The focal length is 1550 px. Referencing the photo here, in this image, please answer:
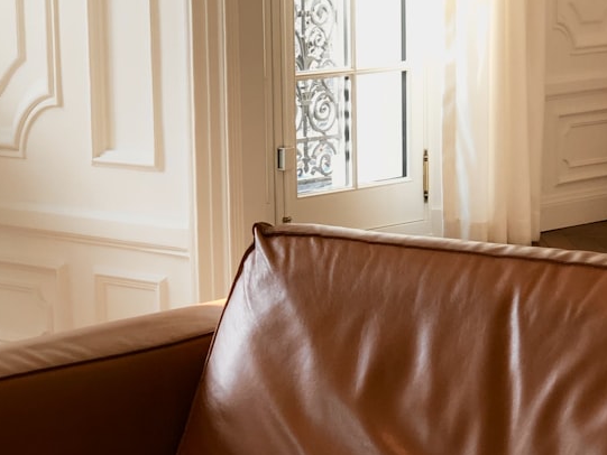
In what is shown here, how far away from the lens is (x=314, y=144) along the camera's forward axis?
16.5 feet

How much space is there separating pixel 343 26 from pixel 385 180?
1.88 ft

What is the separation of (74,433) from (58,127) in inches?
74.1

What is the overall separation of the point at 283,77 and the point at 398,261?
294 cm

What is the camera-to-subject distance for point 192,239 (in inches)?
139

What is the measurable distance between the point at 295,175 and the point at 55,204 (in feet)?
3.86

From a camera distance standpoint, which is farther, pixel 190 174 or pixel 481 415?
pixel 190 174

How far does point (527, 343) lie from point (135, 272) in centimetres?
198

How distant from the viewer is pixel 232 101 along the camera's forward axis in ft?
11.4

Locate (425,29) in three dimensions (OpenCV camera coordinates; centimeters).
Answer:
(42, -68, 539)

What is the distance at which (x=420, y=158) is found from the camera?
546 cm

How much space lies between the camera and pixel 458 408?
1.81 metres

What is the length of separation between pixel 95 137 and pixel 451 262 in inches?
74.9

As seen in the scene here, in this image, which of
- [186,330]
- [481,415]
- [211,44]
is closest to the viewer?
[481,415]

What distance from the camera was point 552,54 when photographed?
5954 millimetres

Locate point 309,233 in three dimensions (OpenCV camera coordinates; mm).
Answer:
(7, 8, 2049)

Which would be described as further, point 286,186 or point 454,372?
point 286,186

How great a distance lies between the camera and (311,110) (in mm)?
5008

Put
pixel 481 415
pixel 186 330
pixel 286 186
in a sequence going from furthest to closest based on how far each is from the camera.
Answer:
1. pixel 286 186
2. pixel 186 330
3. pixel 481 415

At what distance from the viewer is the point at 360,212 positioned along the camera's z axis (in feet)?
17.1

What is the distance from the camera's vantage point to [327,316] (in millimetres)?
1962

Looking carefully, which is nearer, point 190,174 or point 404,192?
point 190,174

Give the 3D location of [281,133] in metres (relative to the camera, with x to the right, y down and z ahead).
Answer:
(-0.07, -0.29, 4.83)
